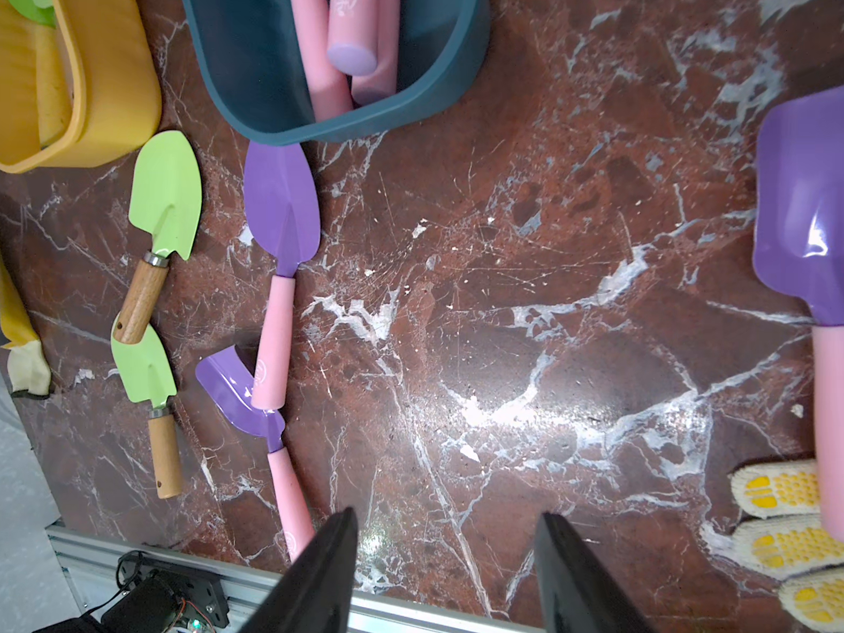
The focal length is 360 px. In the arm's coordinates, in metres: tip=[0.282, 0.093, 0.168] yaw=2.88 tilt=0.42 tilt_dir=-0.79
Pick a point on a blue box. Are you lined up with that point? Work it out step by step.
Blue box: at (252, 83)
Spot straight below the gripper: (533, 341)
Error right in the image: about -0.174 m
Error up in the image: about 0.148 m
Image right, in the arm's axes = (cos(yaw), sin(yaw)) = (cos(2.88), sin(2.88)) = (-0.966, 0.259)
Image up, in the arm's axes = (-sin(yaw), cos(yaw)) = (-0.259, -0.966)
Move = error right * image right + error up * image up = -0.174 * (-0.966, 0.259) + 0.148 * (-0.259, -0.966) = (0.130, -0.188) m
New position = tip + move = (0.282, 0.093) + (0.130, -0.188) = (0.412, -0.095) m
Distance to move = sqrt(0.130^2 + (-0.188)^2) = 0.229 m
Lined up (within 0.02 m)? 0.229 >= 0.02, so no
